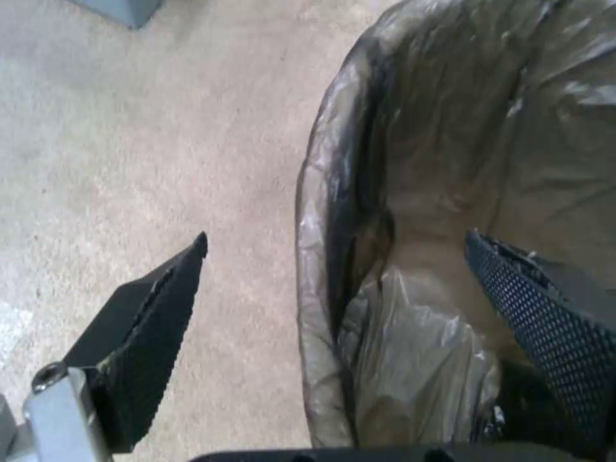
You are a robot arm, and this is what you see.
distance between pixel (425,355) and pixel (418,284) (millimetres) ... 63
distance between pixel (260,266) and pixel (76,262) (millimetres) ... 217
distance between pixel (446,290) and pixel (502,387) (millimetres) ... 96
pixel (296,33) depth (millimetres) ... 518
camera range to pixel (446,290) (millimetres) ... 381
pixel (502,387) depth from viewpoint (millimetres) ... 348
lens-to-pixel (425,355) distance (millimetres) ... 357
